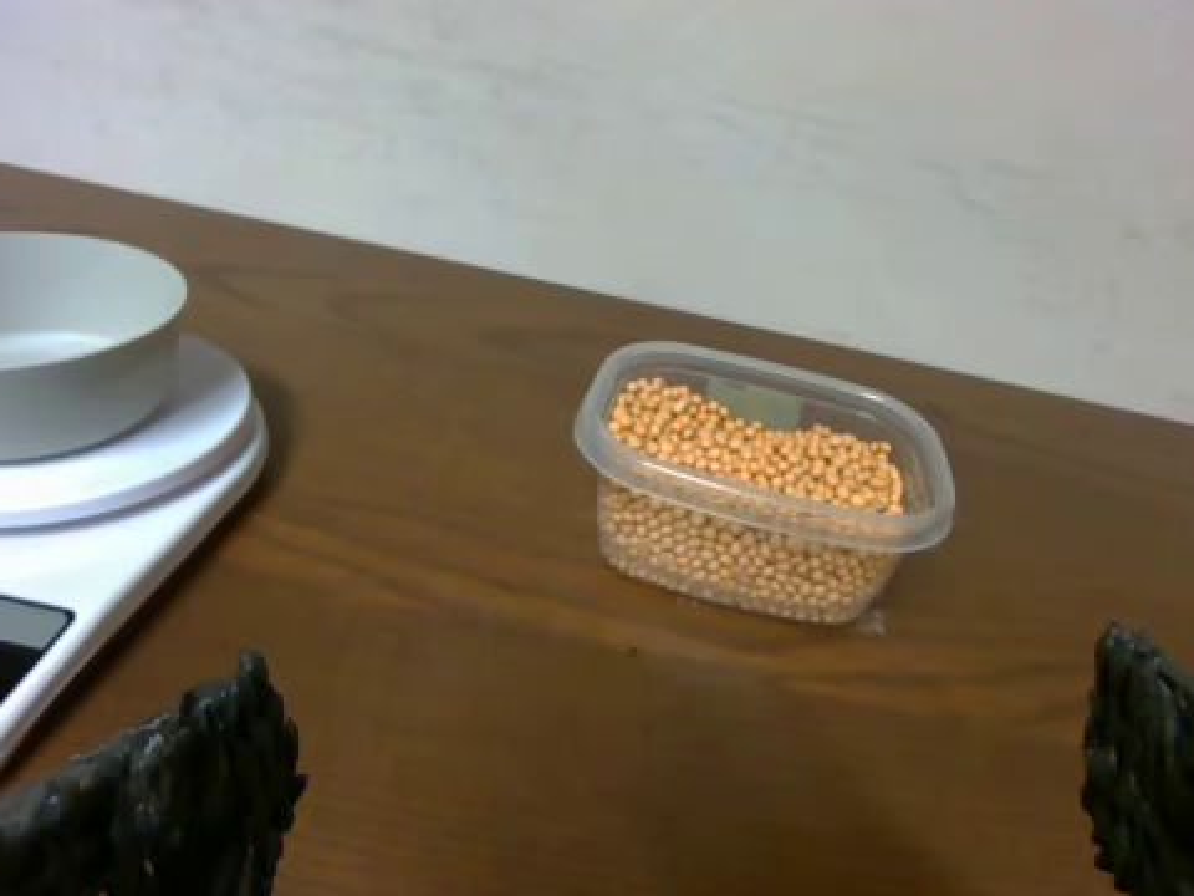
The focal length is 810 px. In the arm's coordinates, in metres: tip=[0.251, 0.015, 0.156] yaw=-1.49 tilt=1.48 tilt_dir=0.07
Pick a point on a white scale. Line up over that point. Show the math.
White scale: at (33, 548)
Where the gripper would land: below the picture
Error right in the picture ≈ -0.208 m
Error up in the picture ≈ 0.161 m
Picture right, in the arm's axes = (cos(yaw), sin(yaw)) = (cos(-1.49), sin(-1.49)) = (0.081, -0.997)
Picture up, in the arm's axes = (-sin(yaw), cos(yaw)) = (0.997, 0.081)
Move = error right · picture right + error up · picture up = -0.208 · (0.081, -0.997) + 0.161 · (0.997, 0.081) = (0.144, 0.220) m
Target = tip + move = (0.251, 0.015) + (0.144, 0.220) = (0.395, 0.235) m
Length of the move = √(0.144² + 0.220²) = 0.263 m
Lined up already (within 0.02 m)? 0.263 ≥ 0.02, so no
